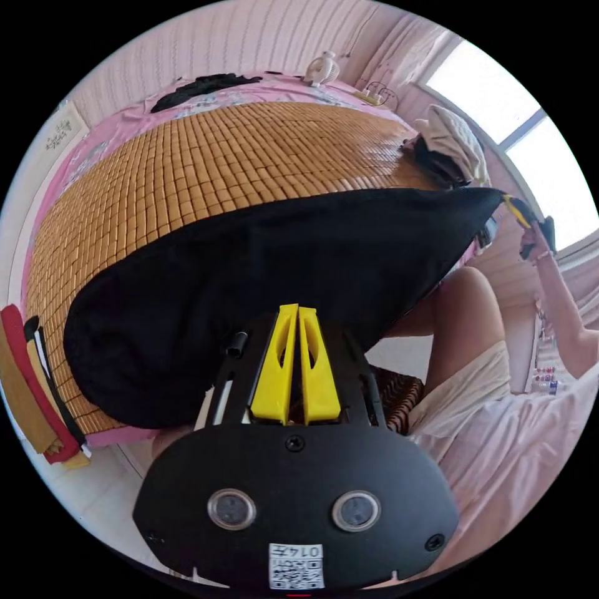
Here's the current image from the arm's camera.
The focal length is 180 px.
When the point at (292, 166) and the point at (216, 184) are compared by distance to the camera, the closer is the point at (216, 184).
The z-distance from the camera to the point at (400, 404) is 372 mm.
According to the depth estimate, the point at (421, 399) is 372 mm from the camera.
